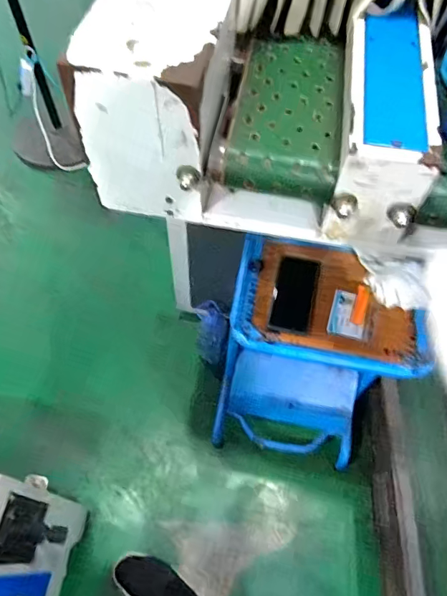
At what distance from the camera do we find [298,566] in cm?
108.3

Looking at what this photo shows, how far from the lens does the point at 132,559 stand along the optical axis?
1.098 m

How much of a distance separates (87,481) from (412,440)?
0.855m

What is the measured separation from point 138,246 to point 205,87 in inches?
40.15

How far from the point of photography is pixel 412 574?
89.6 cm

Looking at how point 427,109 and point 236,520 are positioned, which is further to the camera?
point 236,520

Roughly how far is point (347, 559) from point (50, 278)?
1.145 meters

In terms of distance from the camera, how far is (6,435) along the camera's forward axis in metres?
1.120

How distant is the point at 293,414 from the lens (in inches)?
45.91

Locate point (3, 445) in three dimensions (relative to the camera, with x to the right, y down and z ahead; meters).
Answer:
(-0.569, 0.381, 1.109)

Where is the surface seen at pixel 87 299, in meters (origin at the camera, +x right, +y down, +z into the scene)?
(-0.420, 0.003, 1.317)

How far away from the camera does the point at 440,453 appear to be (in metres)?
1.048

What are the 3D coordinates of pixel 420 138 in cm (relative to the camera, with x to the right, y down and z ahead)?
(21.7, -17.6, 47.1)

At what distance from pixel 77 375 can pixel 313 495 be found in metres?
0.750

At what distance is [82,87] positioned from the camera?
0.446 m

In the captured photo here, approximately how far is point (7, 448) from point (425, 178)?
113.9 centimetres

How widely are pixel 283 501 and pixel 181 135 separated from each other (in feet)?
3.377

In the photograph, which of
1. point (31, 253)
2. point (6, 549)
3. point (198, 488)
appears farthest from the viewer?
point (31, 253)

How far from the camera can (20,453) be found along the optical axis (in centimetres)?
112.1

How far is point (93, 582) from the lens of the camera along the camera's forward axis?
105.7 cm

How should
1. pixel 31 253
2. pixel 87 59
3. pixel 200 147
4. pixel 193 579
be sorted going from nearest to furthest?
pixel 87 59 < pixel 200 147 < pixel 193 579 < pixel 31 253

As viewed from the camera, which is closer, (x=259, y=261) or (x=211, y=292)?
(x=259, y=261)

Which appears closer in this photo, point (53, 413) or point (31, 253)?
point (53, 413)
